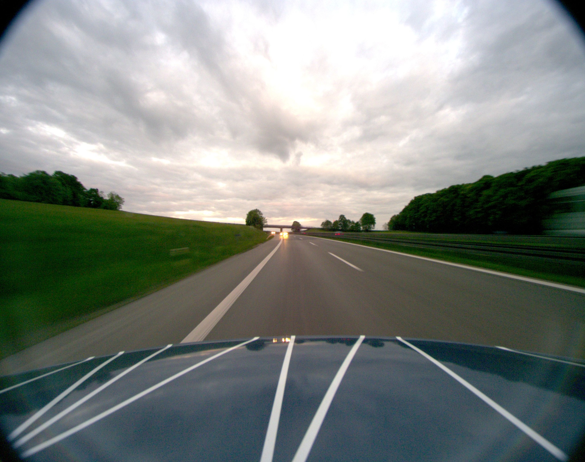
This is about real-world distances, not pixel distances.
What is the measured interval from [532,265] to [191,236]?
17456mm

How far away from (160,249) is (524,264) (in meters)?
14.1

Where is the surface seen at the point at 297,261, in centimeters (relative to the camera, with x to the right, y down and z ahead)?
(19, 154, 1121)

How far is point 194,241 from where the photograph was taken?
1491cm

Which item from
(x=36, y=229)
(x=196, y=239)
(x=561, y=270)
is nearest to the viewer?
(x=561, y=270)

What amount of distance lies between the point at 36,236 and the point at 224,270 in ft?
20.7

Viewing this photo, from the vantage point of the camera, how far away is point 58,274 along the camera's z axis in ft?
18.5

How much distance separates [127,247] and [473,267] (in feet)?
47.1

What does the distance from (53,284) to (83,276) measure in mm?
931

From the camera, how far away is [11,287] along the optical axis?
15.4ft

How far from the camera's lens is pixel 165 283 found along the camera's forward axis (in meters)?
6.76

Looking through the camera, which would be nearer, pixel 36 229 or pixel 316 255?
pixel 36 229

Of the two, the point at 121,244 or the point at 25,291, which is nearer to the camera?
the point at 25,291

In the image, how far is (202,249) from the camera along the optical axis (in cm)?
1378

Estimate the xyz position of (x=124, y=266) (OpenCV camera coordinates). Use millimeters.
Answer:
(-5852, 1137, 7106)

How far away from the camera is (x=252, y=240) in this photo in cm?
2940

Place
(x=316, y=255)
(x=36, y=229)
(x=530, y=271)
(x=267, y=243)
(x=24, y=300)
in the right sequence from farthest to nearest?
(x=267, y=243), (x=316, y=255), (x=36, y=229), (x=530, y=271), (x=24, y=300)

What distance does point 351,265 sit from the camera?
9362 mm

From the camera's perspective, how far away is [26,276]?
16.4 ft

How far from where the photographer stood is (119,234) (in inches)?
404

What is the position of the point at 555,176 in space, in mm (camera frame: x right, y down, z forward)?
(101680, -21899, 79799)

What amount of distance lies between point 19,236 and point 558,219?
132 meters

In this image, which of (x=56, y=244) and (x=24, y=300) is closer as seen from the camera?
(x=24, y=300)
